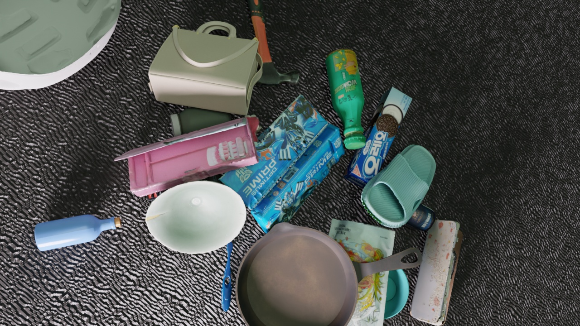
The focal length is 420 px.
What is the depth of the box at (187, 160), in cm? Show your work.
Edges: (116, 161), (258, 120)
Real size across the line of sight ~ 25.9 cm
Size in the image = sqrt((258 - 116)**2 + (161 - 120)**2) = 148 px
Depth = focal length * real size / size in the image = 420 * 25.9 / 148 = 73.5 cm
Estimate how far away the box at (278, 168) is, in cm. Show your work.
Edges: (338, 129), (255, 219)
Real size across the line of sight ~ 24.0 cm
Size in the image = sqrt((338 - 255)**2 + (219 - 129)**2) = 122 px
Depth = focal length * real size / size in the image = 420 * 24.0 / 122 = 82.6 cm
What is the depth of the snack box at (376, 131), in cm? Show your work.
Edges: (401, 91), (355, 184)
Real size across the line of sight ~ 22.7 cm
Size in the image = sqrt((401 - 355)**2 + (184 - 91)**2) = 104 px
Depth = focal length * real size / size in the image = 420 * 22.7 / 104 = 91.7 cm
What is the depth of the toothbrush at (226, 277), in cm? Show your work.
Edges: (227, 243), (226, 311)
Real size across the line of sight ~ 13.1 cm
Size in the image = sqrt((227 - 226)**2 + (311 - 243)**2) = 68 px
Depth = focal length * real size / size in the image = 420 * 13.1 / 68 = 80.9 cm
